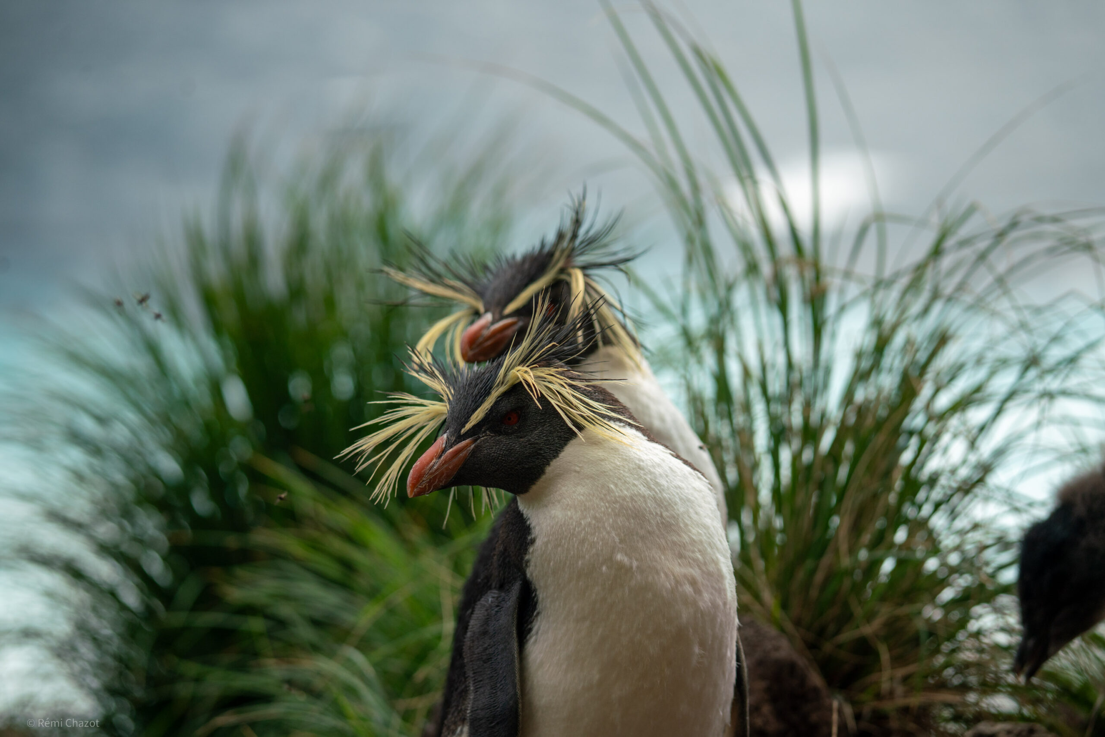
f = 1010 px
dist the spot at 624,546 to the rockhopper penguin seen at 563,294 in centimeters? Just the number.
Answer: 18.1
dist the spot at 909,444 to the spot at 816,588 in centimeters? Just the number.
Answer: 11.8
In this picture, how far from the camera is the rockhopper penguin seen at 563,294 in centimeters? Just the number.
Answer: 54.0
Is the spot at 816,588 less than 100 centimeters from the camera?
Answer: yes
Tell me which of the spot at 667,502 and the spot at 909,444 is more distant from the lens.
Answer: spot at 909,444
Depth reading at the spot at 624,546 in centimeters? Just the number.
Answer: 39.8
